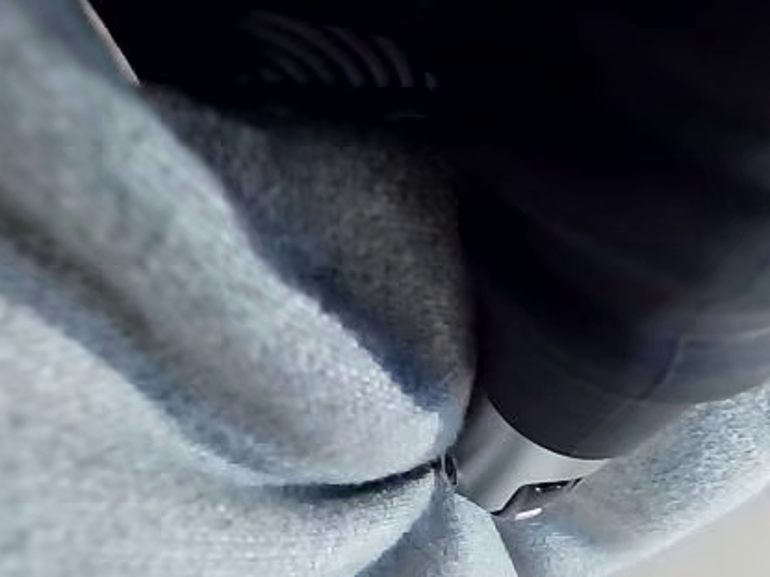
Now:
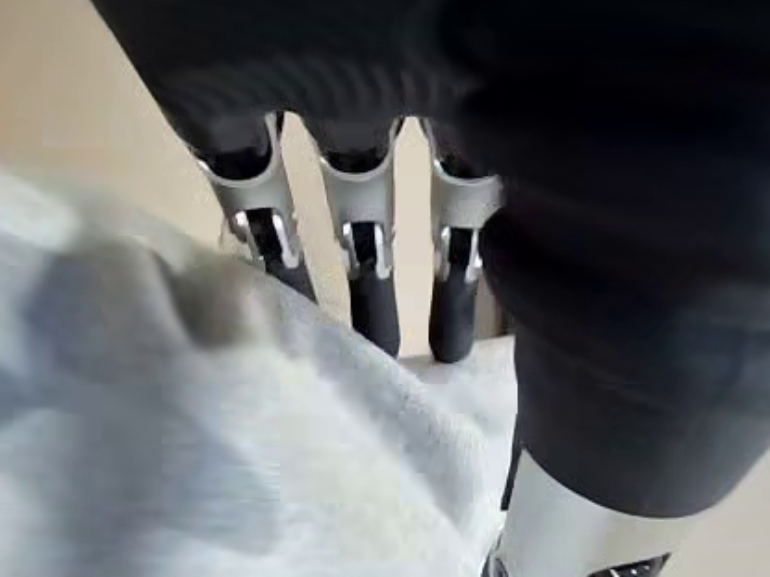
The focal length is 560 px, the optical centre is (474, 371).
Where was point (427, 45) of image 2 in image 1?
on the gripper
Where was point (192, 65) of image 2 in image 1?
on the gripper
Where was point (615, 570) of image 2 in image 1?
on the gripper
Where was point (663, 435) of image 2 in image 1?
on the gripper
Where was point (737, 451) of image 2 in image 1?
on the gripper
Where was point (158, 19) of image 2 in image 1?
on the gripper
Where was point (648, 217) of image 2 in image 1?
on the gripper
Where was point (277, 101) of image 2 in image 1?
on the gripper
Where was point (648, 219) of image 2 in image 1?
on the gripper
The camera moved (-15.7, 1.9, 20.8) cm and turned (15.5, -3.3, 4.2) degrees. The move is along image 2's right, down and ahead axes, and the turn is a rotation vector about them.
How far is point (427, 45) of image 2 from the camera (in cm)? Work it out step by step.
Same point in image 1: it moves with the camera, so can't triangulate
Depth ≈ 5.1 cm
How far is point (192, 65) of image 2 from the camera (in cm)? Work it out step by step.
Same point in image 1: it moves with the camera, so can't triangulate
Depth ≈ 6.3 cm
